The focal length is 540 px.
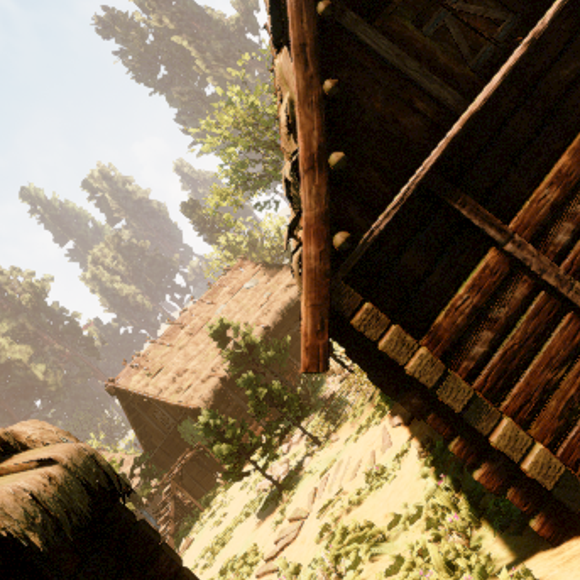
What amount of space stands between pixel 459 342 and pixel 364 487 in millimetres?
7492

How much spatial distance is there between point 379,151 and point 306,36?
1.66 meters

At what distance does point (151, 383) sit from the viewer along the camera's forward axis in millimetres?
29827

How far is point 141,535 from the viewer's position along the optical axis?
273 inches

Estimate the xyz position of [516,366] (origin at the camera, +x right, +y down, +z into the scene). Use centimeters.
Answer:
(250, 78, 613)

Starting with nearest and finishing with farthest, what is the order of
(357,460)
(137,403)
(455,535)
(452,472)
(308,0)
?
(308,0), (455,535), (452,472), (357,460), (137,403)

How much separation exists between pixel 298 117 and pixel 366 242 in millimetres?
1634

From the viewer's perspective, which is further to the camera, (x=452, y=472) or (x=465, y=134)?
(x=452, y=472)

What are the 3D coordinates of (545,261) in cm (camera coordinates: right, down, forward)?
(288, -36, 604)

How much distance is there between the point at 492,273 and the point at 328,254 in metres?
1.88

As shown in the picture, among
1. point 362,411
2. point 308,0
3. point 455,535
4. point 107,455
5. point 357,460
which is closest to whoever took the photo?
point 308,0

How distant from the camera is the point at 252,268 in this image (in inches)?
1467

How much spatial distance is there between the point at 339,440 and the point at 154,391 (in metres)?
13.6

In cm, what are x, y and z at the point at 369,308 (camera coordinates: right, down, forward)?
(87, 15, 596)

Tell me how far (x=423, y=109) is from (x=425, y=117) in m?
0.11

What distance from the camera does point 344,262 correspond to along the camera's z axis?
6031 mm

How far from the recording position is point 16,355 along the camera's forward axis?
82.8m

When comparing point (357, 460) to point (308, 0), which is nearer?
point (308, 0)

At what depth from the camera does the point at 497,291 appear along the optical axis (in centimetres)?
617

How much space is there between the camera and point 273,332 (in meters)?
32.0

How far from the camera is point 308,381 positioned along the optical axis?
100 feet

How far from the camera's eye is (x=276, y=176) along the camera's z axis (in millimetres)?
36723

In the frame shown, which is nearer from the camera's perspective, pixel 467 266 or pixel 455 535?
pixel 467 266
